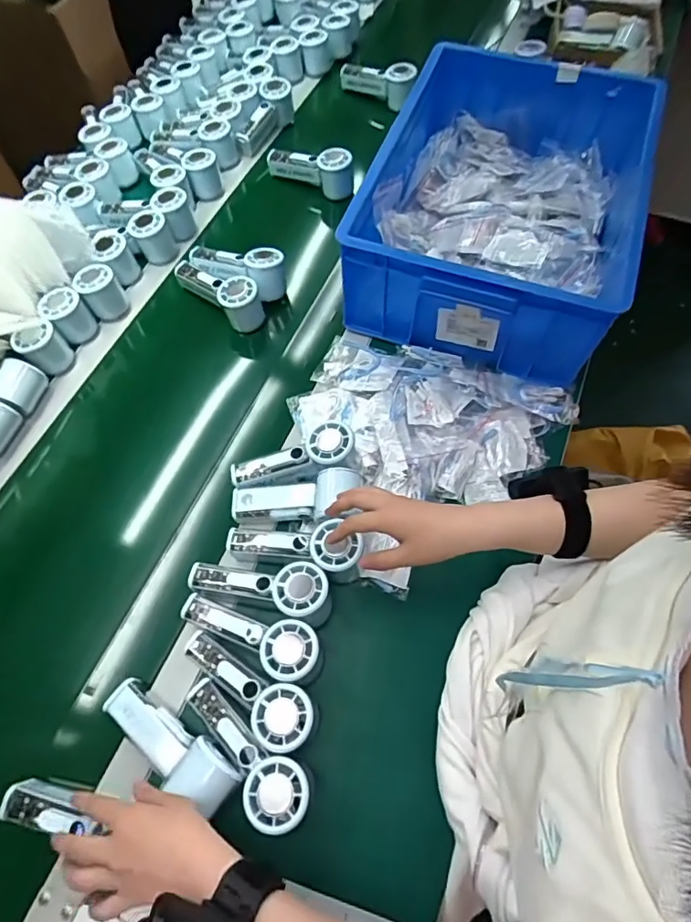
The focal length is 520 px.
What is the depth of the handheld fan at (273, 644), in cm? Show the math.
Edges: (181, 617), (320, 655)
Actual size ~ 15.2 cm
Size in pixels = sqrt((320 - 181)**2 + (655 - 617)**2) = 144 px
Distance from the camera = focal length * actual size / size in pixels = 520 * 15.2 / 144 = 54.9 cm
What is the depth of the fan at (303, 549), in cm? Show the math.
Edges: (228, 533), (359, 569)
Actual size ~ 15.3 cm
Size in pixels = sqrt((359 - 228)**2 + (569 - 533)**2) = 136 px
Distance from the camera = focal length * actual size / size in pixels = 520 * 15.3 / 136 = 58.5 cm
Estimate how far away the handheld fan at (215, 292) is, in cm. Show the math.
Edges: (184, 260), (263, 325)
Actual size ~ 15.4 cm
Size in pixels = sqrt((263 - 184)**2 + (325 - 260)**2) = 102 px
Distance from the camera = focal length * actual size / size in pixels = 520 * 15.4 / 102 = 78.5 cm
